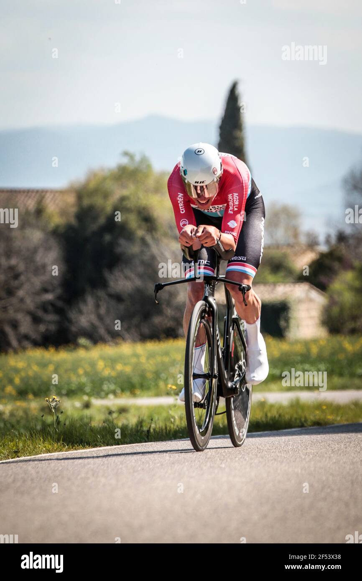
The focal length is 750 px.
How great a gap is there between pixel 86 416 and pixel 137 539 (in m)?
5.14

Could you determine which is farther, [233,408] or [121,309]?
[121,309]

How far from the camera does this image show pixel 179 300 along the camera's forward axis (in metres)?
32.7

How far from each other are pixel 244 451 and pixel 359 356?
13.8 m

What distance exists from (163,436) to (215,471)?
7.87ft

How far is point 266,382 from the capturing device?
17469 mm

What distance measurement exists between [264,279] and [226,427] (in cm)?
3827

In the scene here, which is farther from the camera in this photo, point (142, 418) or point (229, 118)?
point (229, 118)

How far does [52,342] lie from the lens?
38.4 metres

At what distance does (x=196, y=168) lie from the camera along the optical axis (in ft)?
18.0

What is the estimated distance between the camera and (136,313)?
113 ft

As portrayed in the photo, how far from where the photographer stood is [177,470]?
15.8ft

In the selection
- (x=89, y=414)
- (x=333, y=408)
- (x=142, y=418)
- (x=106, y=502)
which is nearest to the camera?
(x=106, y=502)

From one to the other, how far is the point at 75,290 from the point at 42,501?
3573 centimetres

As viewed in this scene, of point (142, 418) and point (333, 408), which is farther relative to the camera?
point (333, 408)

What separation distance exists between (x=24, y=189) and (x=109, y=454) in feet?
199

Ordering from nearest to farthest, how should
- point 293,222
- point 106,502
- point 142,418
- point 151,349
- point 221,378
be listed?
point 106,502 → point 221,378 → point 142,418 → point 151,349 → point 293,222

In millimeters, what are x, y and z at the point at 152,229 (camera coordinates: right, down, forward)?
(-1475, -3134, 38750)

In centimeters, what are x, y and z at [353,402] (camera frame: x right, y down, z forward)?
(256, 167, 1117)

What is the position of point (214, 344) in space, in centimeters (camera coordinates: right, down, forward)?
(25, 40, 557)

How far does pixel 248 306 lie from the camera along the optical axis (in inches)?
242

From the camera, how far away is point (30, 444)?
6340mm
